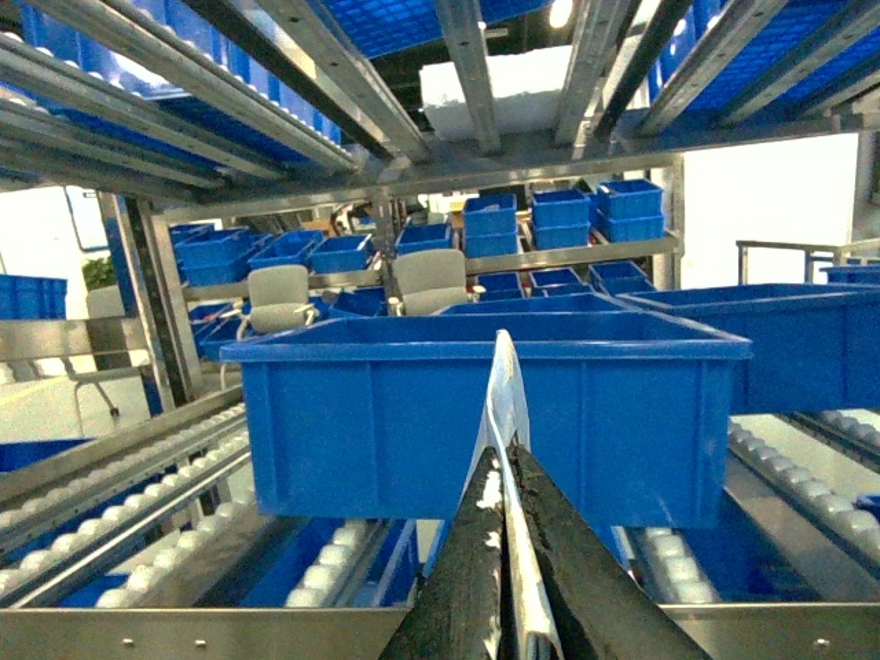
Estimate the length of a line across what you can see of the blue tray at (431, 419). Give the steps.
Physical size: about 43.9 cm
Endpoints: (249, 419), (726, 419)
Apparent size = 726 - 249 = 477 px
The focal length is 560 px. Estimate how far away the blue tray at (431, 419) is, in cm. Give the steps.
Distance from the camera = focal length * physical size / apparent size = 560 * 43.9 / 477 = 51.5 cm
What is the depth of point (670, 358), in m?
0.469
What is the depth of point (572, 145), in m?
1.119
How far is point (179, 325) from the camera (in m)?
1.173
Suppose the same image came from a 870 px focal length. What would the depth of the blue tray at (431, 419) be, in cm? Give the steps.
Distance from the camera = focal length * physical size / apparent size = 870 * 43.9 / 477 = 80.1 cm
